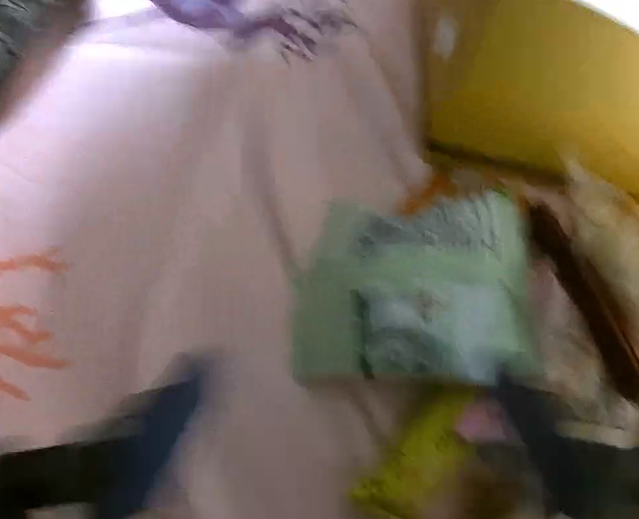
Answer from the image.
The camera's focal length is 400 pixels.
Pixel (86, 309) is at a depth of 6.7 inches.
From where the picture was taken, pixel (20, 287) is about 6.6 inches away.
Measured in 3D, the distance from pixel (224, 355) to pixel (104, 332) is 2.4 inches.
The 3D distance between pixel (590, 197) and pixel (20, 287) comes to 11.1 inches.
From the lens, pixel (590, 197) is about 5.9 inches away.
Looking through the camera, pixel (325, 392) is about 6.5 inches away.
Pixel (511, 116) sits 6.4 inches from the camera.
